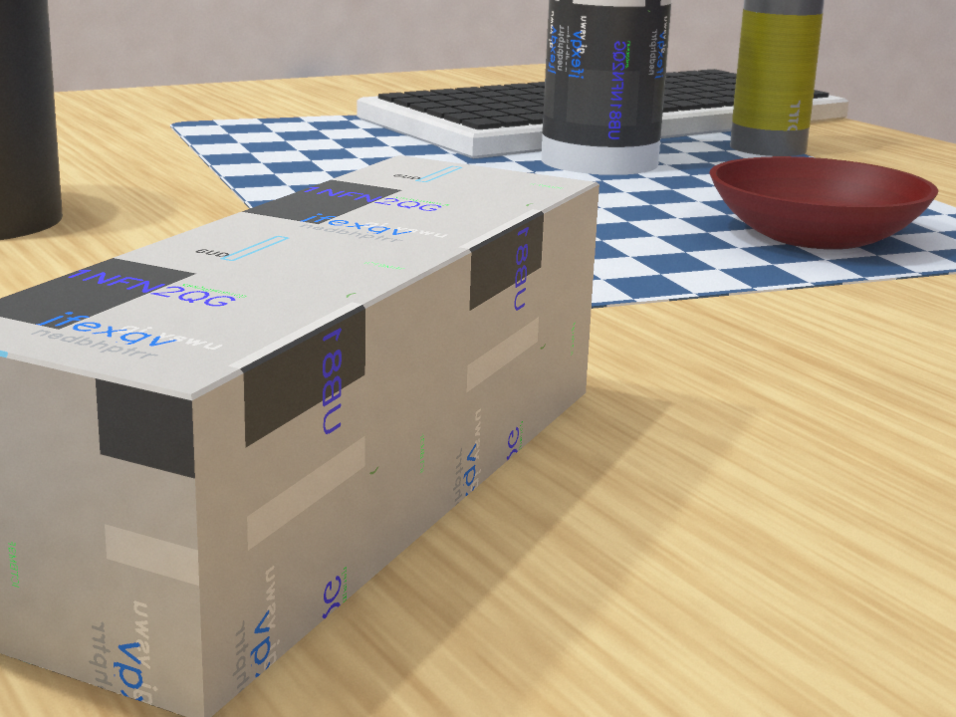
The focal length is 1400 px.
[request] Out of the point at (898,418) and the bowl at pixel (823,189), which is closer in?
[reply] The point at (898,418), by the look of it.
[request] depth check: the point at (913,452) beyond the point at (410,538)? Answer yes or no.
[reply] yes
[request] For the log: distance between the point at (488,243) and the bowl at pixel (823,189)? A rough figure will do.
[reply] Estimated: 36 centimeters.
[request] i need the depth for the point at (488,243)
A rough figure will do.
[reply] 36 centimeters from the camera.
